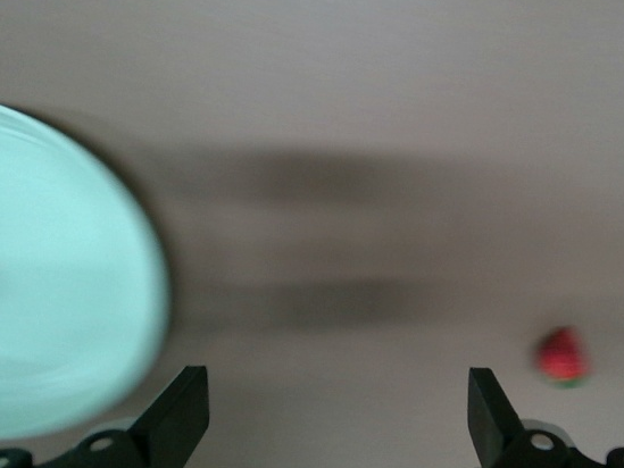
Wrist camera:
the lone strawberry near (x=562, y=356) width across (cm): 3.5
true distance the lone strawberry near (x=562, y=356) to the plate near (x=68, y=308) (cm): 31.8
measured depth of the plate near (x=68, y=308) (cm): 26.4
